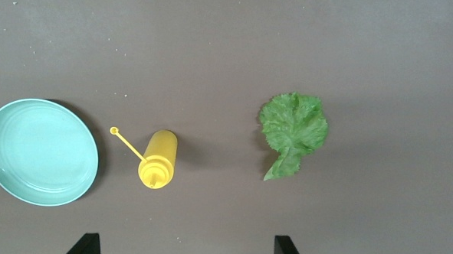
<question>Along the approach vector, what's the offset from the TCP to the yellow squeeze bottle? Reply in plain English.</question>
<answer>Along the tool axis, the yellow squeeze bottle sits beyond the tool tip by 23.2 centimetres.</answer>
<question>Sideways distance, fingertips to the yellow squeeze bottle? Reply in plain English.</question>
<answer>I need to move sideways to line up with the yellow squeeze bottle, and the move is 5.5 centimetres to the left.</answer>
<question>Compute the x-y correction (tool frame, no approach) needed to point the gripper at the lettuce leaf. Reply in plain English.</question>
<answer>For the TCP to aim directly at the lettuce leaf, the required in-plane correction is 16.1 centimetres to the right and 2.1 centimetres up.</answer>
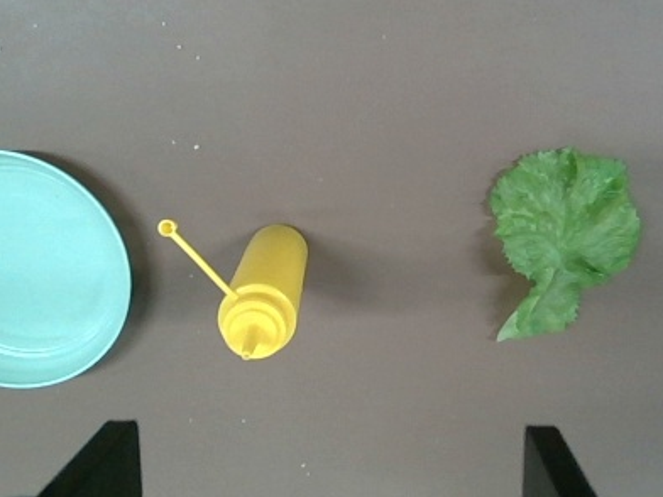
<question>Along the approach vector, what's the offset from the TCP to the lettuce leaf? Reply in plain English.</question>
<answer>Along the tool axis, the lettuce leaf sits beyond the tool tip by 35.1 centimetres.</answer>
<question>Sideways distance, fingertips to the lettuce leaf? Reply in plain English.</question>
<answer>I need to move sideways to line up with the lettuce leaf, and the move is 15.8 centimetres to the right.</answer>
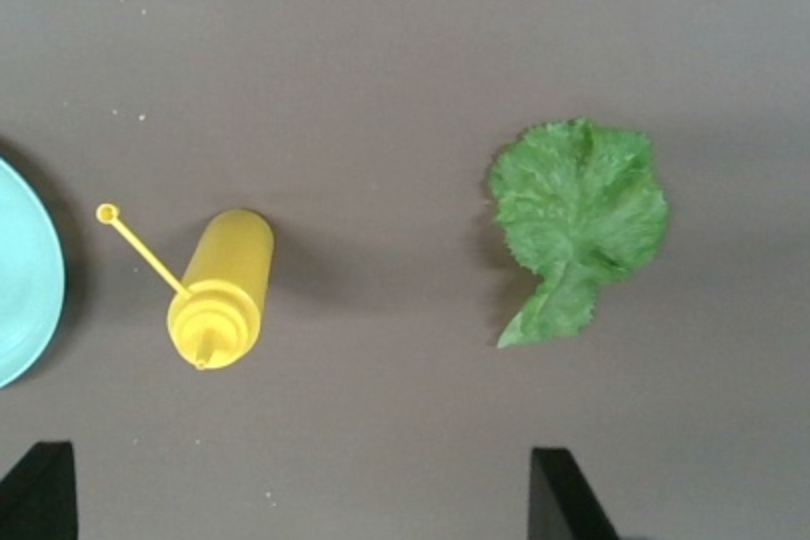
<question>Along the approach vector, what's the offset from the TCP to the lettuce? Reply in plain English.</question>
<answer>Along the tool axis, the lettuce sits beyond the tool tip by 35.1 centimetres.</answer>
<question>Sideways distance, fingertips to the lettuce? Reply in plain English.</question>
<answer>I need to move sideways to line up with the lettuce, and the move is 15.8 centimetres to the right.</answer>
